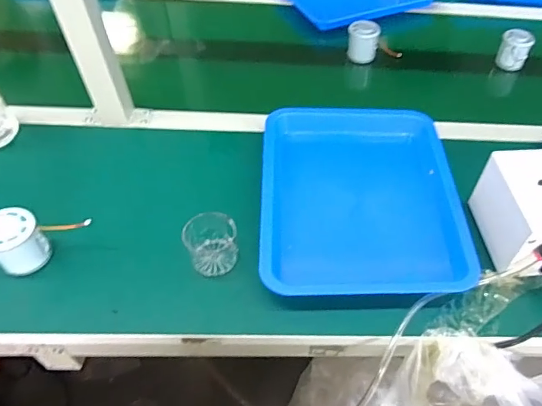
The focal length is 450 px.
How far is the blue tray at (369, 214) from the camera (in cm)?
62.0
